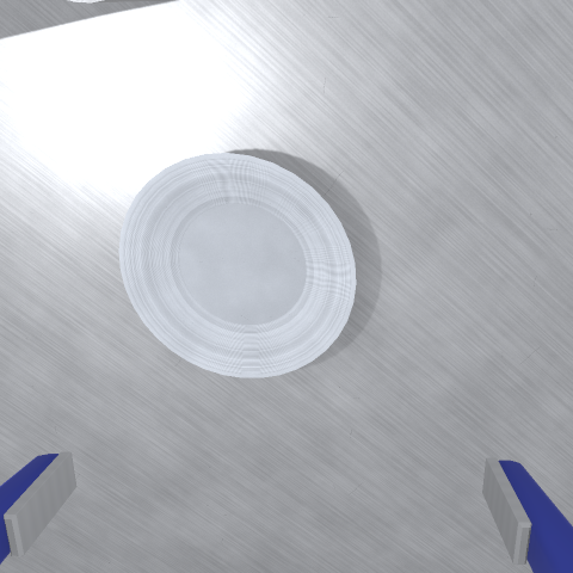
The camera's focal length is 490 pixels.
Lining up with point x=80, y=482 — what's the left/right and up/down move for the gripper? Reply in plain English.
To face point x=80, y=482 head-on, the hand should translate 22.3 centimeters left and 23.7 centimeters down.
Along the approach vector, what's the offset from the TCP to the plate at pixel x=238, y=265? Reply in plain English.
Measured along the approach axis, the fingertips are short of the plate by 25.1 centimeters.
Guess how far point x=517, y=319 is from the lens. Reply in plain English.
Judging by eye, point x=517, y=319 is 33.5 centimeters from the camera.
